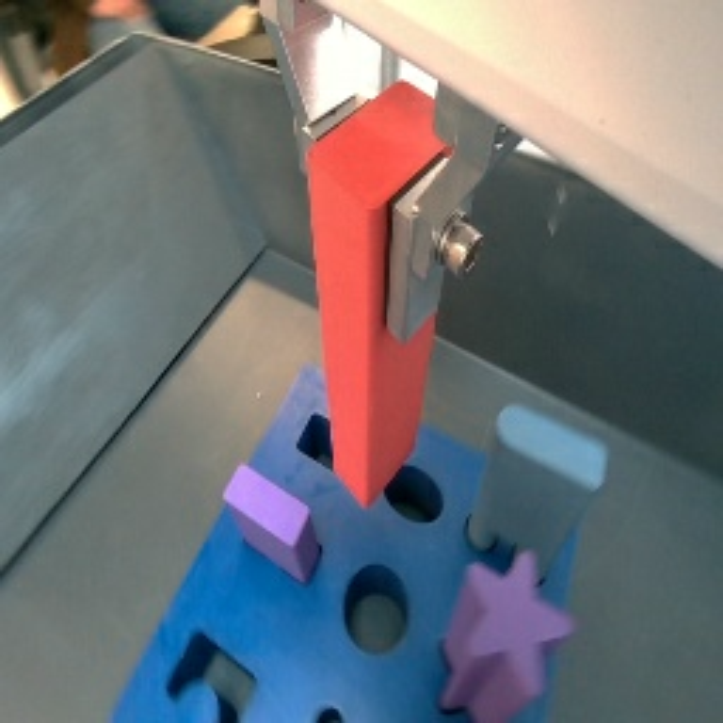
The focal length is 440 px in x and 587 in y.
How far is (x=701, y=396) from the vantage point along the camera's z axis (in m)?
0.34

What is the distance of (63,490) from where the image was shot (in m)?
0.38

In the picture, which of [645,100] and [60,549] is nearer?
[645,100]

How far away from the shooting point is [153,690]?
26.8 cm

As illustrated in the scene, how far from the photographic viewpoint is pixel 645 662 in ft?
1.00

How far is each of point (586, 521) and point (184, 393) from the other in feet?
1.22

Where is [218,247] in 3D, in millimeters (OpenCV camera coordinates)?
(-151, -96, 493)

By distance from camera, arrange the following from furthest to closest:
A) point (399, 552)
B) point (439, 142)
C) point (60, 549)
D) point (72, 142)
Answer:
point (72, 142) > point (60, 549) > point (399, 552) > point (439, 142)

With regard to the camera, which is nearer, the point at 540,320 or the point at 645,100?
the point at 645,100

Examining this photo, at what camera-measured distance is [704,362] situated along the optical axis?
33.1cm

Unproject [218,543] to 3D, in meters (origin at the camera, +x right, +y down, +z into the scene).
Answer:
(-0.095, 0.096, 0.309)

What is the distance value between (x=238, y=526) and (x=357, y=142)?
228mm

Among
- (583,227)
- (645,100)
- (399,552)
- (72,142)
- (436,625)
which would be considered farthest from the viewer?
(72,142)

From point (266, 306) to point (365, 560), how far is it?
0.848 feet

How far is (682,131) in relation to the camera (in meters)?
0.06

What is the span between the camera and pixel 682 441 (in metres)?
0.37

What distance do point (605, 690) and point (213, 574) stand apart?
0.902 feet

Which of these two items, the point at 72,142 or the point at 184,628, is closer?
the point at 184,628

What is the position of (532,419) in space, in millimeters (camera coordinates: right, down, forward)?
(93, 23, 228)

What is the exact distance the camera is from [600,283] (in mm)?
349

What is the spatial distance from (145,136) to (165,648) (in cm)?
37.9

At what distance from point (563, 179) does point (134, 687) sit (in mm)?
396

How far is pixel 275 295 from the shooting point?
49.2cm
